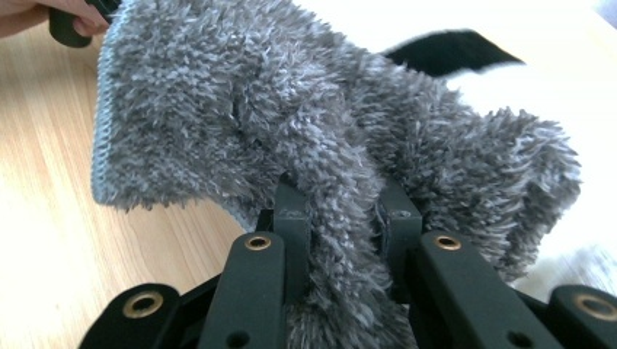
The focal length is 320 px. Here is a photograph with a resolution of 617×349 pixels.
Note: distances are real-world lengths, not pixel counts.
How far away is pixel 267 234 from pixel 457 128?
63 millimetres

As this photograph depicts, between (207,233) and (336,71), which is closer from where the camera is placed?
(336,71)

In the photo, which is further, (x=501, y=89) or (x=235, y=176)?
(x=501, y=89)

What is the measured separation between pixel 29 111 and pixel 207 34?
0.22 meters

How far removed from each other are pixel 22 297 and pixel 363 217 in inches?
8.45

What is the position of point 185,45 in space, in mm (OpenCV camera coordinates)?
(-36, -37, 92)

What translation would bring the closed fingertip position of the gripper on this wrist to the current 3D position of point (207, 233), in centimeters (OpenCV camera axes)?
(-7.4, 3.2, 9.3)

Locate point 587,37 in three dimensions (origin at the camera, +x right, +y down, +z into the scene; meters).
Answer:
(0.278, -0.136, 0.313)

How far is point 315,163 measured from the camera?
0.277 ft

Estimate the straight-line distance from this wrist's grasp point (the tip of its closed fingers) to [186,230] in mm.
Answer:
130

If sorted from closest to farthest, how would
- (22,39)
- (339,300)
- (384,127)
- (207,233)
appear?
(339,300), (384,127), (207,233), (22,39)

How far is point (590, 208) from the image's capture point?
23.6cm

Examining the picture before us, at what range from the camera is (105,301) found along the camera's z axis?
7.27 inches

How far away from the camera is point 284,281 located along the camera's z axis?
6.1 centimetres

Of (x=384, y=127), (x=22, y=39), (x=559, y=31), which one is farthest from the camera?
(x=559, y=31)

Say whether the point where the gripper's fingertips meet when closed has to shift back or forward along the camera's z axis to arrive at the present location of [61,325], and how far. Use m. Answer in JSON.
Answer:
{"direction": "forward", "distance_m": 0.066}

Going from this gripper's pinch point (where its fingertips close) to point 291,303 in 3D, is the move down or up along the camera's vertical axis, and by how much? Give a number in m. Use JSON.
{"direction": "down", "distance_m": 0.026}

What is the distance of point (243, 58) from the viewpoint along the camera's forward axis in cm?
9.2

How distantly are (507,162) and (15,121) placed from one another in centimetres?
30.0

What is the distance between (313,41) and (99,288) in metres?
0.19

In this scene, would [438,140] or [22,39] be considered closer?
[438,140]

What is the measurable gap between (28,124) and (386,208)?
26.8 cm

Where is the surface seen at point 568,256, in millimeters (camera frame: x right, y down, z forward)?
(182, 58, 220)

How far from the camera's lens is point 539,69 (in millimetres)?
290

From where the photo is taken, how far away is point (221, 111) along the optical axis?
0.10 metres

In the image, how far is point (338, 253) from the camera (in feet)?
0.26

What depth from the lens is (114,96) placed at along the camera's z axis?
3.61 inches
